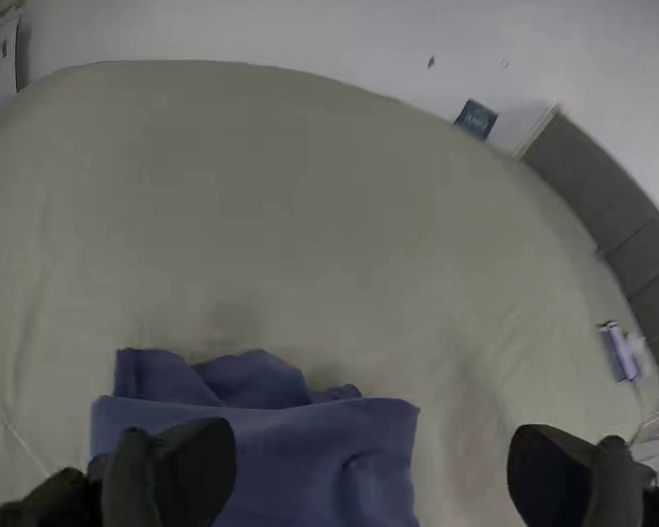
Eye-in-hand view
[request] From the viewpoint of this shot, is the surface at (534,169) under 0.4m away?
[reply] no
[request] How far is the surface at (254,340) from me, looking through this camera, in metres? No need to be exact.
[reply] The surface at (254,340) lies at roughly 0.21m from the camera.
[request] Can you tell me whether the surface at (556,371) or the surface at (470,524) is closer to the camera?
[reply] For the surface at (556,371) versus the surface at (470,524), closer to the camera is the surface at (470,524).
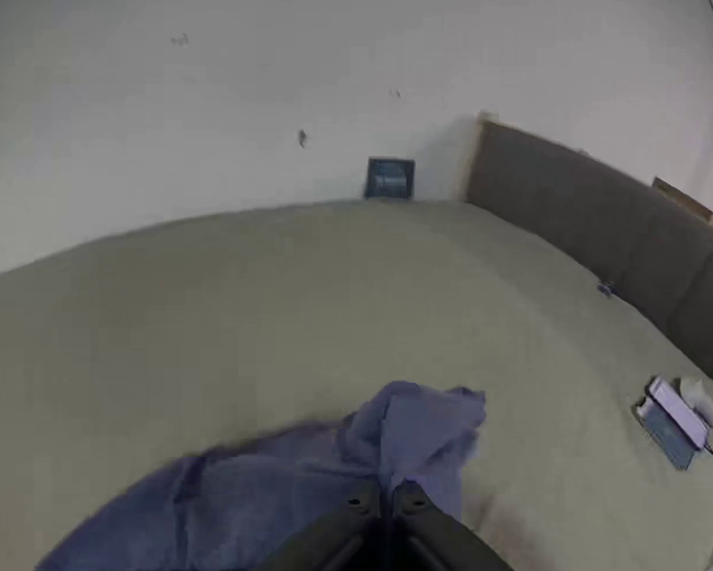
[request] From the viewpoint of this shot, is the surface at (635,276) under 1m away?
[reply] yes
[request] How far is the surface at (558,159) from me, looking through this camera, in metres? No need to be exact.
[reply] The surface at (558,159) lies at roughly 0.75m from the camera.
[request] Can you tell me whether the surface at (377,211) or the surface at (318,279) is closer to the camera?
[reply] For the surface at (377,211) versus the surface at (318,279), closer to the camera is the surface at (318,279).
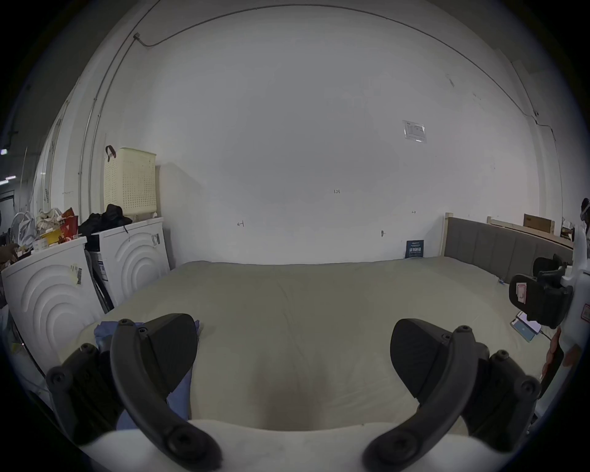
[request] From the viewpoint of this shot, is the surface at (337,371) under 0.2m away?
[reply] no
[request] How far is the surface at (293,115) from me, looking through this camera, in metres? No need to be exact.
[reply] The surface at (293,115) lies at roughly 0.99m from the camera.
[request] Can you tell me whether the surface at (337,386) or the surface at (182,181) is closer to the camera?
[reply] For the surface at (337,386) versus the surface at (182,181), closer to the camera is the surface at (337,386).
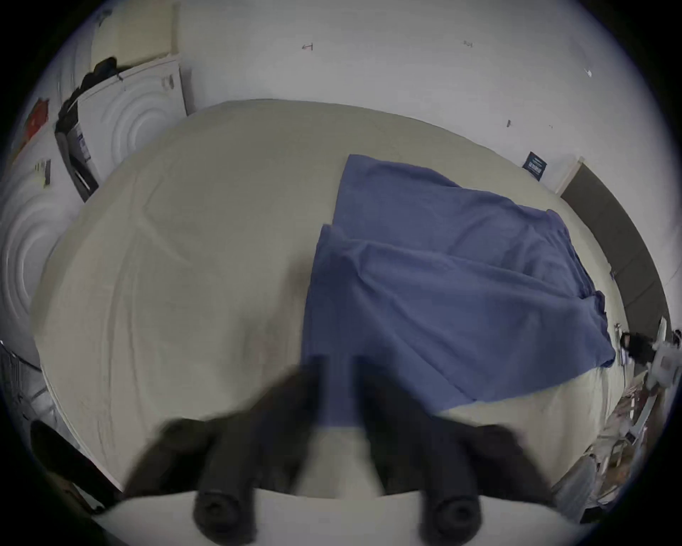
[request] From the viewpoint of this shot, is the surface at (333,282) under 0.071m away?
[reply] no
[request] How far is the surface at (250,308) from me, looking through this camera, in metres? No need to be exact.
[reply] The surface at (250,308) lies at roughly 0.15m from the camera.
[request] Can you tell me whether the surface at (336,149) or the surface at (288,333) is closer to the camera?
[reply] For the surface at (336,149) versus the surface at (288,333), closer to the camera is the surface at (288,333).
